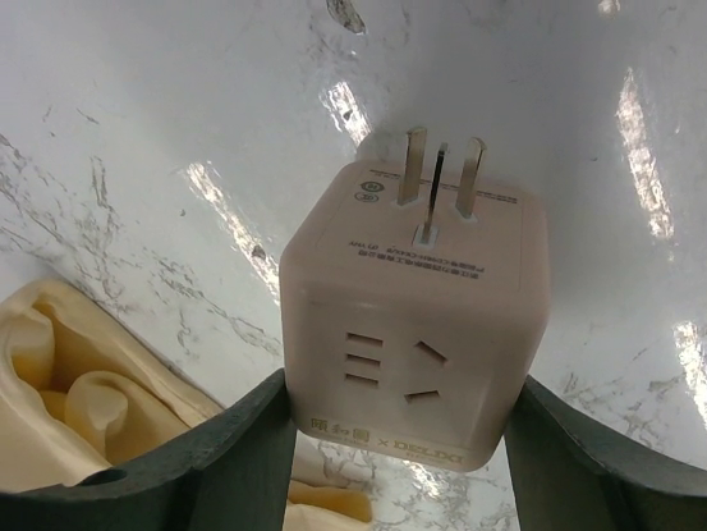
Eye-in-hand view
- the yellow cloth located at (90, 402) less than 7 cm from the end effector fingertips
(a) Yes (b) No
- (b) No
